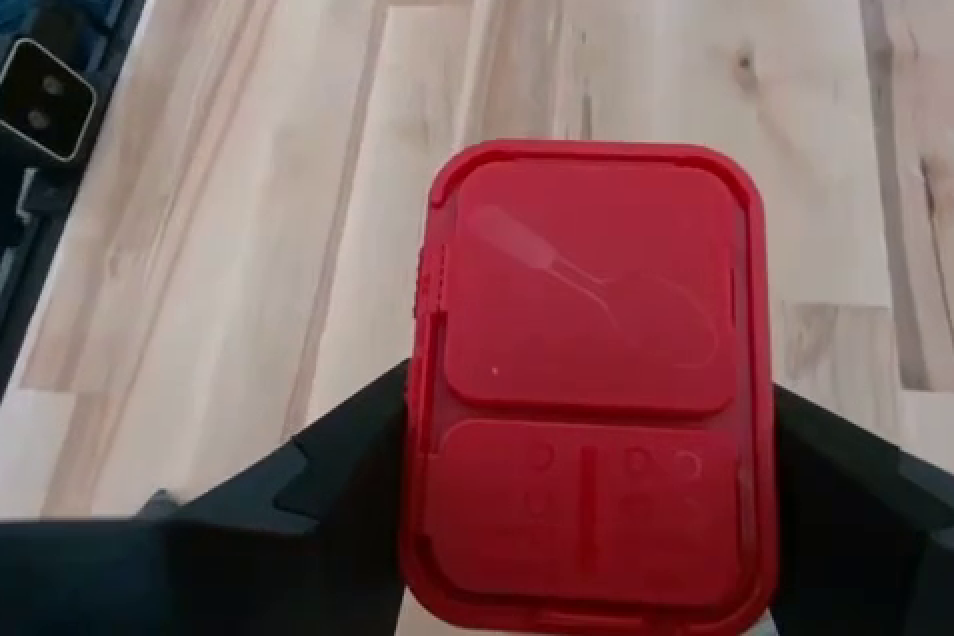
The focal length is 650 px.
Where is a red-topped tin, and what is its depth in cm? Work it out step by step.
Location: (589, 525)
Edges: (411, 388), (771, 388)
Size in the image = 771 - 411 = 360 px
Actual size ≈ 4.7 cm
Distance from the camera = focal length * actual size / size in the image = 650 * 4.7 / 360 = 8.5 cm
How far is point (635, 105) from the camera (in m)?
0.286
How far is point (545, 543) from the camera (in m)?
0.079
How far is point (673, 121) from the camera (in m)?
0.280
